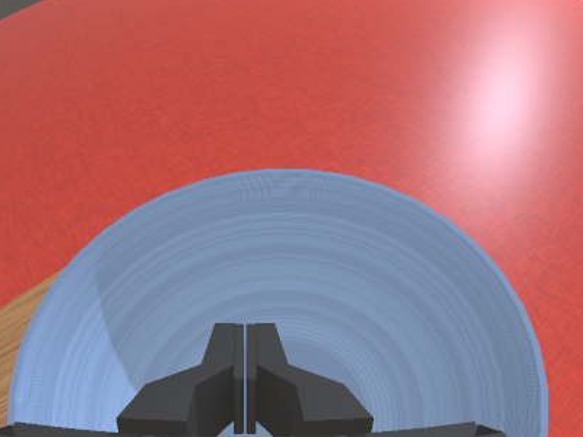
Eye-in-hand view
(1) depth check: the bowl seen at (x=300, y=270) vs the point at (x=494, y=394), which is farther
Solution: bowl seen at (x=300, y=270)
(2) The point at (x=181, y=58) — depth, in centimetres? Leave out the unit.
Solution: 42.8
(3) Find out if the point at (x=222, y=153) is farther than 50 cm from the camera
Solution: no
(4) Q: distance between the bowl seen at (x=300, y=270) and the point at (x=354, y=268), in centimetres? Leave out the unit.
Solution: 2.6
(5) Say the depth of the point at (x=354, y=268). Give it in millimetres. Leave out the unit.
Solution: 212
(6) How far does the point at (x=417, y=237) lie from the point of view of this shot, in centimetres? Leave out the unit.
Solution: 19.3
